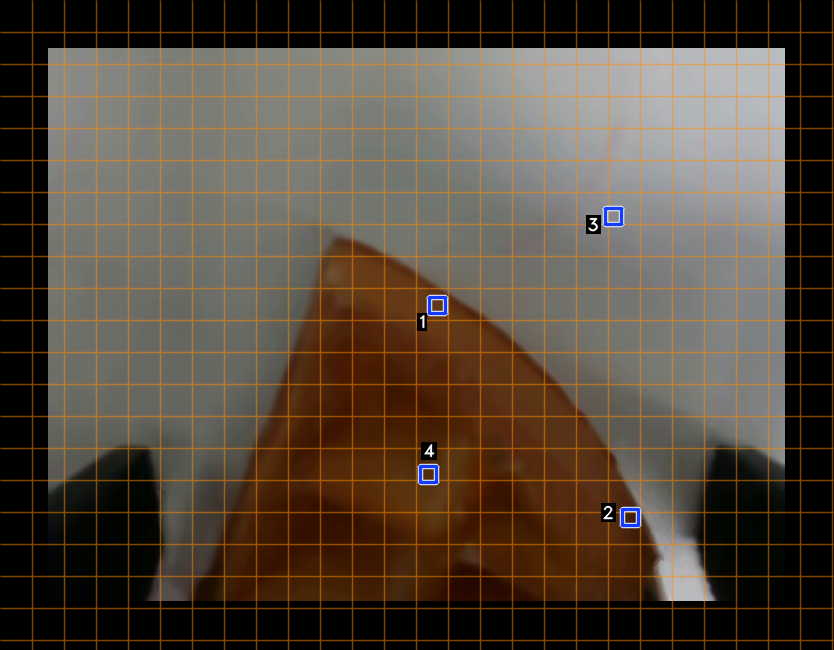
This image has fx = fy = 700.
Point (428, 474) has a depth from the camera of 0.10 m.
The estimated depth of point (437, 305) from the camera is 0.11 m.
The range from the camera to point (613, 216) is 0.10 m.
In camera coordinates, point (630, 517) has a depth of 0.11 m.
